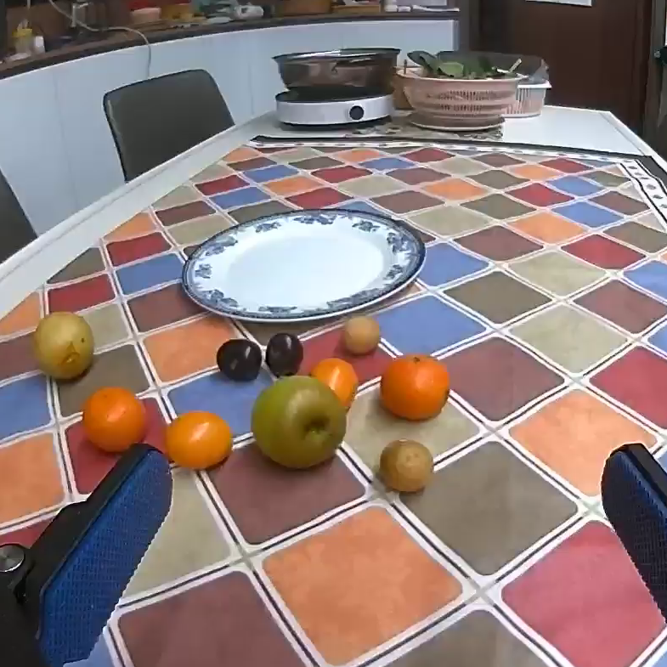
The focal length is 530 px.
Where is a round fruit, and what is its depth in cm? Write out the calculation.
Position in the image: (299, 421)
Edges: (251, 422), (346, 422)
Size in pixels = 346 - 251 = 95 px
Real size ≈ 4.8 cm
Distance = focal length · real size / size in pixels = 530 · 4.8 / 95 = 26.8 cm
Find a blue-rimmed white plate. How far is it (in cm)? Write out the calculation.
Position in the image: (303, 263)
Edges: (182, 277), (423, 257)
Size in pixels = √((423 - 182)² + (277 - 257)²) = 242 px
Real size ≈ 21.3 cm
Distance = focal length · real size / size in pixels = 530 · 21.3 / 242 = 46.6 cm
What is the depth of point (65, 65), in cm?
107.5
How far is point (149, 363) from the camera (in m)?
0.349
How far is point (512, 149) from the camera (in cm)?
83.5
